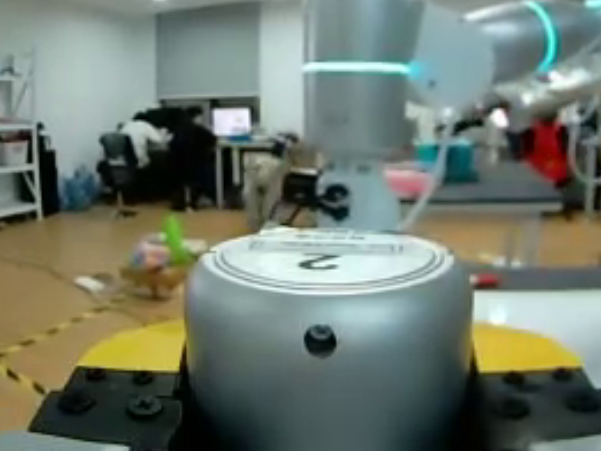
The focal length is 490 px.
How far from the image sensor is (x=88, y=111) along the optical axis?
200.44 inches

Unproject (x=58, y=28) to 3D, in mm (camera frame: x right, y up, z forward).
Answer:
(-2723, 2009, 4592)

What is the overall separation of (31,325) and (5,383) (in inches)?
23.69

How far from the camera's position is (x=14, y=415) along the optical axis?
149.1cm

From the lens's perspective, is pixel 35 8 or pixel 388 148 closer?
pixel 388 148

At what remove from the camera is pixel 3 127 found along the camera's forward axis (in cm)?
405.5

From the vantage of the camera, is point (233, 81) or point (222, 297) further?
point (233, 81)

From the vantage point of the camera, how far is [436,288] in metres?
0.08

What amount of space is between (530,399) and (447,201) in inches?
64.08

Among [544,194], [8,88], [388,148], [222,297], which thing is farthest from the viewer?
[8,88]

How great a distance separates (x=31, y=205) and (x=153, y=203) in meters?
1.44

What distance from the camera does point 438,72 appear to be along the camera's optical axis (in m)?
0.46

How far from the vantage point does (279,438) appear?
0.08 m

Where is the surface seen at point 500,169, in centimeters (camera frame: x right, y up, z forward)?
(100.3, 25.6, 229.9)

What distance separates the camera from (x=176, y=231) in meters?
2.81

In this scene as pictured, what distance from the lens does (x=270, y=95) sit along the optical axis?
5230mm

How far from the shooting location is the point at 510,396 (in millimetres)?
76

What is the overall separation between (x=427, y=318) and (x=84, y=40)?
18.956 feet

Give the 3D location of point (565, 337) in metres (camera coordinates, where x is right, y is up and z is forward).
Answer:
(0.325, -0.157, 0.544)

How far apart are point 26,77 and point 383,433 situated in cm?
536.3

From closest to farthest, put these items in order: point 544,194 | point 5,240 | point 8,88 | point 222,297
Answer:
point 222,297 < point 544,194 < point 5,240 < point 8,88

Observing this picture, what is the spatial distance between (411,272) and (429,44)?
43.0 centimetres

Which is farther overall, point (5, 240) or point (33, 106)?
point (33, 106)
